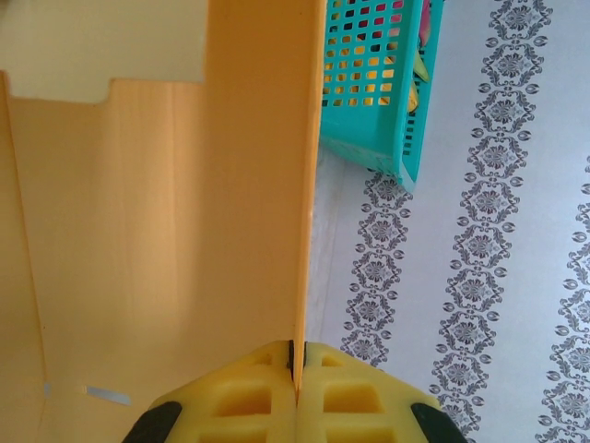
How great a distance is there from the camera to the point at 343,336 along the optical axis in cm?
54.7

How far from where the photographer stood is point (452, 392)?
1.629 ft

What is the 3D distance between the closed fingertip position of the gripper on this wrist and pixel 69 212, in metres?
0.112

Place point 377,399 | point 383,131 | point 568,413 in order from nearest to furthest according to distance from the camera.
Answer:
point 377,399 → point 383,131 → point 568,413

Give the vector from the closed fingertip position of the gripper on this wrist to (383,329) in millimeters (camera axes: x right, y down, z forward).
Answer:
(129, 117, 434)

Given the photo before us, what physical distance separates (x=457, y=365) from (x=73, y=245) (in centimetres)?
50.2

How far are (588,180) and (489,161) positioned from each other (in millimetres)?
112

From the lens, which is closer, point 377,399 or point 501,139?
point 377,399

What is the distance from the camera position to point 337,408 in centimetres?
7.2

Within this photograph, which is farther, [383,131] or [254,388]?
[383,131]

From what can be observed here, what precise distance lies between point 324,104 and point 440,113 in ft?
0.839

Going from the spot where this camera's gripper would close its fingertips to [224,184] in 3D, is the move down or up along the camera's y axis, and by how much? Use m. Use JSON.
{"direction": "up", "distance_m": 0.050}

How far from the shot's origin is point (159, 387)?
0.161 m

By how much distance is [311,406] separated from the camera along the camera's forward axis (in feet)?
0.203

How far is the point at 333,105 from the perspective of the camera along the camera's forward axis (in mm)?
306

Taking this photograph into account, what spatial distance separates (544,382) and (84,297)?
53.7 centimetres

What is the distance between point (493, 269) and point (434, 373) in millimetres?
165

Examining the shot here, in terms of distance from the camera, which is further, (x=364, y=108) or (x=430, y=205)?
(x=430, y=205)

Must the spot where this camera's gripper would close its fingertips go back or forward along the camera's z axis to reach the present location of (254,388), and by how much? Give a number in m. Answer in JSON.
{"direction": "back", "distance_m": 0.023}

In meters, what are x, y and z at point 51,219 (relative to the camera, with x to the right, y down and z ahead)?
(-0.098, -0.002, 0.144)

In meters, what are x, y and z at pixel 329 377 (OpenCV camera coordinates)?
(0.007, 0.030, 0.072)

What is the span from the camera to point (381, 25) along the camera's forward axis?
28.2 centimetres

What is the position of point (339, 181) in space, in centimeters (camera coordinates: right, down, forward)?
(6.4, -6.4, 52.6)

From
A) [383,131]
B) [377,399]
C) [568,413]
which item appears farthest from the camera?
[568,413]

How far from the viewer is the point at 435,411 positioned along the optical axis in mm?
60

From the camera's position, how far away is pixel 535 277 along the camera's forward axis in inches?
18.12

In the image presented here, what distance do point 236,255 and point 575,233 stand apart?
483 millimetres
